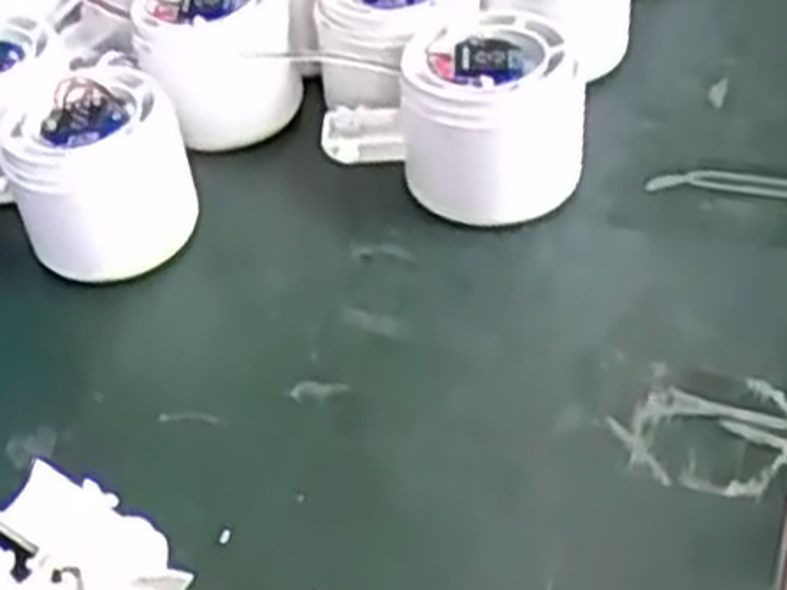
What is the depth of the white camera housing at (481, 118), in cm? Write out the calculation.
Edge pixels: (492, 9), (492, 228)
Real size ~ 7.2 cm
Size in pixels = 228 - 9 = 219 px
Focal length ~ 1280 px
Distance from the camera = focal length * real size / size in pixels = 1280 * 7.2 / 219 = 42.1 cm
